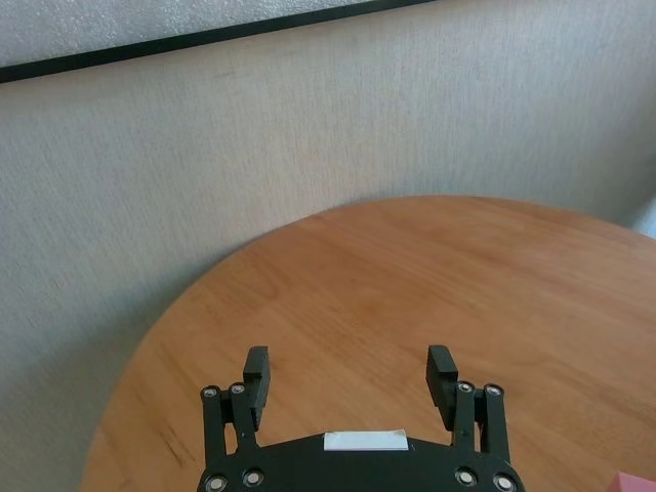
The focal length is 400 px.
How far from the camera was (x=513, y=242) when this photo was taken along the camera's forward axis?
46.4cm

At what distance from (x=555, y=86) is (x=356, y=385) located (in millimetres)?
645

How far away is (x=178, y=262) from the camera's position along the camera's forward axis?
19.87 inches

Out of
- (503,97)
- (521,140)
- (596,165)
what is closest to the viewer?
(503,97)

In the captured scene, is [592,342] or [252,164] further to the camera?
[252,164]

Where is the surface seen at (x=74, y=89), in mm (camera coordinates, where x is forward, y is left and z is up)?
(369, 231, 149)

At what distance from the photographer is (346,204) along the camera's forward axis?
58.9 centimetres

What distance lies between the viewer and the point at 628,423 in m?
0.28

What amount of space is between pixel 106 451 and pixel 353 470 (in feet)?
0.97

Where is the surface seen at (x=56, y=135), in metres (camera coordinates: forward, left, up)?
(0.379, 0.254, 0.109)

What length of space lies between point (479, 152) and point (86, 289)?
24.08 inches

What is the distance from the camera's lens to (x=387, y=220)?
21.02 inches

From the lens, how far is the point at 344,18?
1.504 feet

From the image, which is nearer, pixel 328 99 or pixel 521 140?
pixel 328 99

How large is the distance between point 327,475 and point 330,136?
47.2 centimetres

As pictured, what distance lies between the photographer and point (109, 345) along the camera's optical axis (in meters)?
0.51

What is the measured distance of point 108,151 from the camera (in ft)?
1.33

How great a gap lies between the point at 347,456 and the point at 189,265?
1.471 feet

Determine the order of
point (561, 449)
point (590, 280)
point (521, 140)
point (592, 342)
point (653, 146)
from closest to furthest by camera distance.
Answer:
point (561, 449) → point (592, 342) → point (590, 280) → point (521, 140) → point (653, 146)

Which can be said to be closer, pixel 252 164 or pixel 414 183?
pixel 252 164

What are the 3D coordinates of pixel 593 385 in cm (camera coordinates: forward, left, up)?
(30.8, -20.9, -10.5)

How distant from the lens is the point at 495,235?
479 millimetres

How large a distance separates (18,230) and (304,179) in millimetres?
321
